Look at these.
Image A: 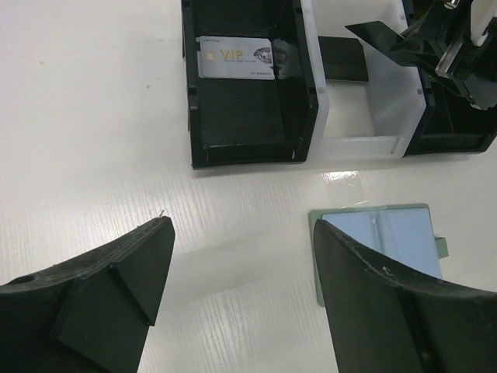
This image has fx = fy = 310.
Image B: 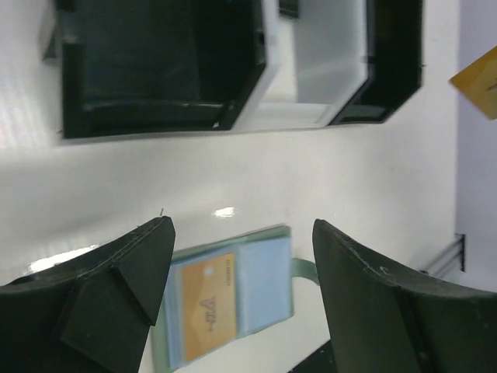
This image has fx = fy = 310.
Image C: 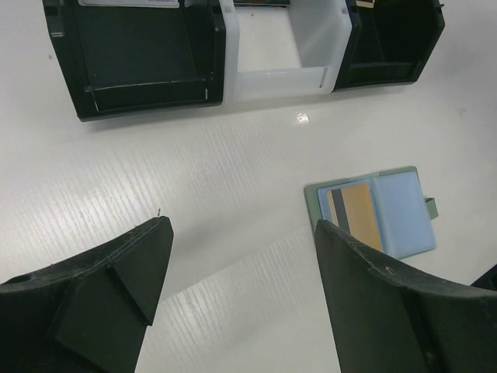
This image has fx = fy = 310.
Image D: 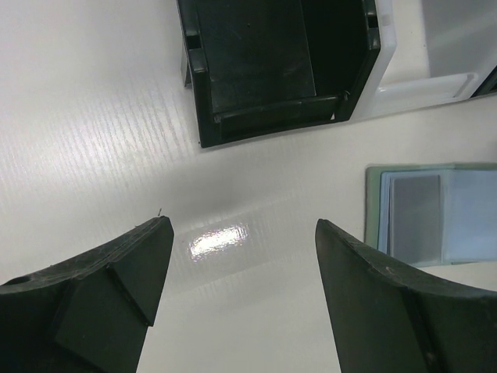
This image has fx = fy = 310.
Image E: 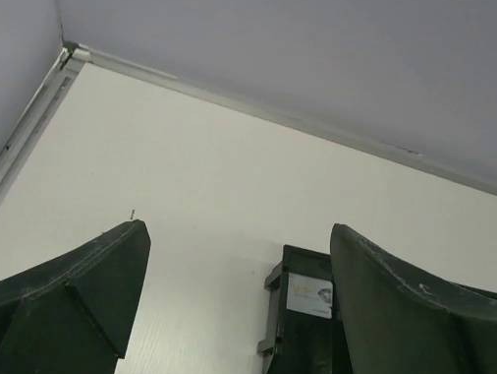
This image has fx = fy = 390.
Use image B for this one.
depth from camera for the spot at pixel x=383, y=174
46.1 centimeters
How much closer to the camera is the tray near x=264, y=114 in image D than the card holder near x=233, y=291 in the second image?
7.1 centimeters
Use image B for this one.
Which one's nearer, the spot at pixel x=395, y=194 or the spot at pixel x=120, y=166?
The spot at pixel x=120, y=166
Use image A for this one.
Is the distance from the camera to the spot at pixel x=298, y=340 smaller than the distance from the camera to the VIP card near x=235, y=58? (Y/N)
Y
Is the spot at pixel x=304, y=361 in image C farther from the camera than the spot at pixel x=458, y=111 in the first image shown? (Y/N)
N
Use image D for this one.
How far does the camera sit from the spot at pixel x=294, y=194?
26.8 centimeters
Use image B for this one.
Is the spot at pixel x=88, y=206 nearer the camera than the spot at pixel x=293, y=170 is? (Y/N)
Y
